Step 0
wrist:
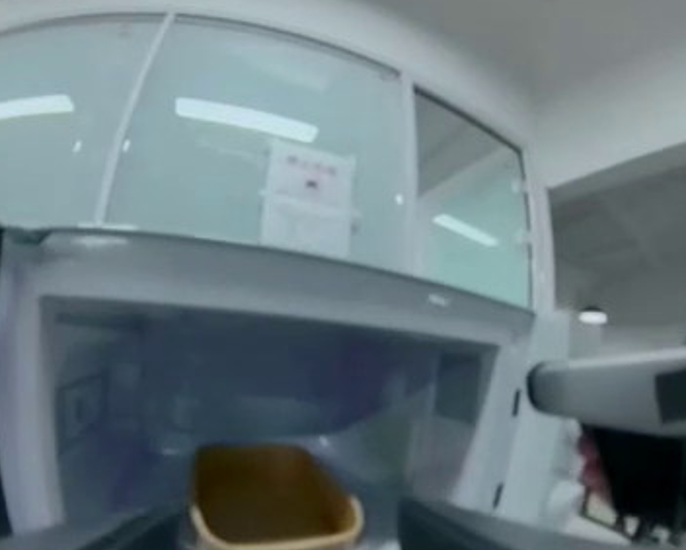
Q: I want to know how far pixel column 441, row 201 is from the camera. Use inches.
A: It's 57.5 inches away.
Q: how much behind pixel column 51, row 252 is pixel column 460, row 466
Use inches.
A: I'd say 4.0 inches.
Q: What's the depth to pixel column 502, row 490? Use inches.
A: It's about 7.4 inches away.
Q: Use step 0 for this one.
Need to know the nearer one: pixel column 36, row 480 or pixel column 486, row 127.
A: Pixel column 36, row 480 is closer to the camera.
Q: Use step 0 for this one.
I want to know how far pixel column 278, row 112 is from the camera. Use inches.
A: Depth: 42.7 inches.
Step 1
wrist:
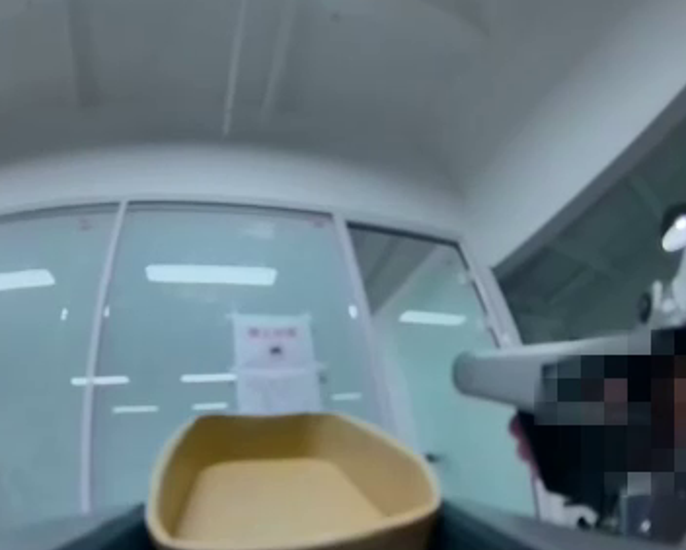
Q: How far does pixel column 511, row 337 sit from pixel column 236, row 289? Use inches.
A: Estimated: 60.2 inches.
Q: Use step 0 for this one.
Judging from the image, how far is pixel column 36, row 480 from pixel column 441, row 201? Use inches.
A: 62.3 inches
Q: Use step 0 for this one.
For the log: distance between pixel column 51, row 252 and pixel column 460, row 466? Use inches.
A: Roughly 11.6 inches.
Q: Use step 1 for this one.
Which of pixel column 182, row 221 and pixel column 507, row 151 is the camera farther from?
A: I think pixel column 507, row 151.
